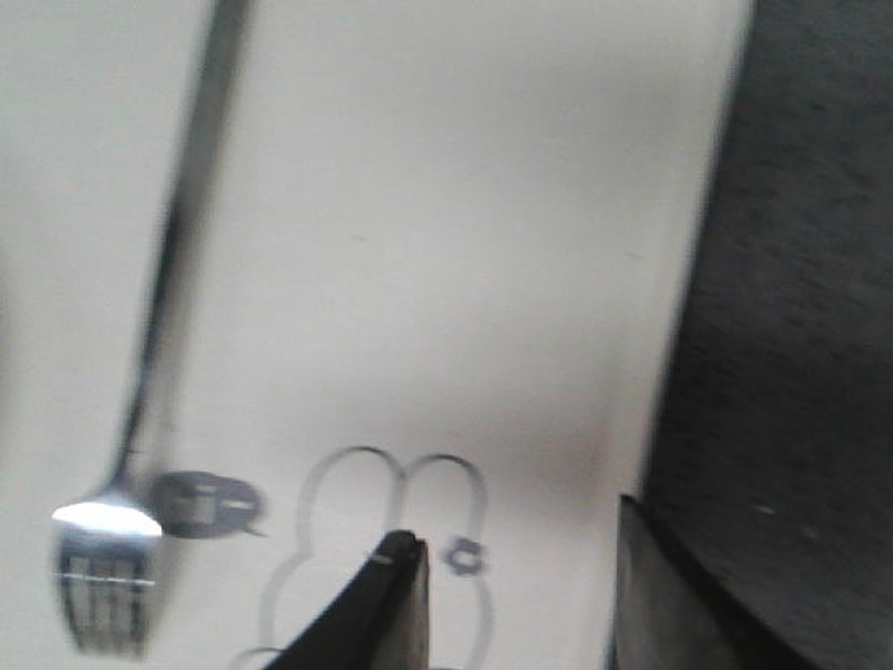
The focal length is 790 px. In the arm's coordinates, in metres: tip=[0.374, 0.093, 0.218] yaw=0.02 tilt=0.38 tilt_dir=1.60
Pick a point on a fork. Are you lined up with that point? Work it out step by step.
Fork: pixel (109, 533)
Where the gripper would land: (530, 493)
Offset right in the picture: about -0.105 m
Offset up in the picture: about -0.005 m
Picture right, in the arm's axes = (cos(yaw), sin(yaw)) = (cos(0.02), sin(0.02)) = (1.000, 0.020)
Picture up, in the arm's axes = (-sin(yaw), cos(yaw)) = (-0.020, 1.000)
Move = offset right * picture right + offset up * picture up = -0.105 * (1.000, 0.020) + (-0.005) * (-0.020, 1.000) = (-0.105, -0.007) m
Goal = tip + move = (0.374, 0.093) + (-0.105, -0.007) = (0.269, 0.086) m
Distance to move = sqrt((-0.105)^2 + (-0.007)^2) = 0.105 m
Lined up (within 0.02 m)? 0.105 >= 0.02, so no
